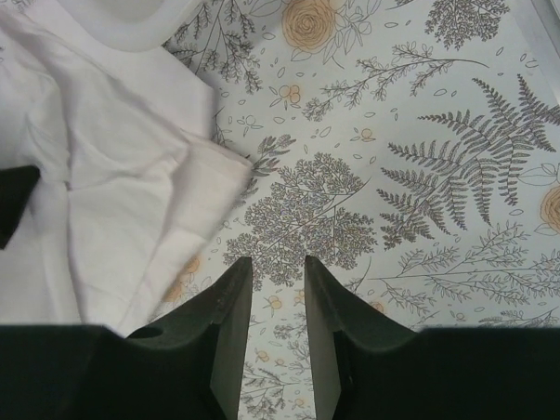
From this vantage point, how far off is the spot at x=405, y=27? about 25.6 centimetres
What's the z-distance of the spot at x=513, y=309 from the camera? about 30.2 centimetres
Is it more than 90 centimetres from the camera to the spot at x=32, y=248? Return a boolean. false
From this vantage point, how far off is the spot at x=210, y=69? about 29.7 centimetres
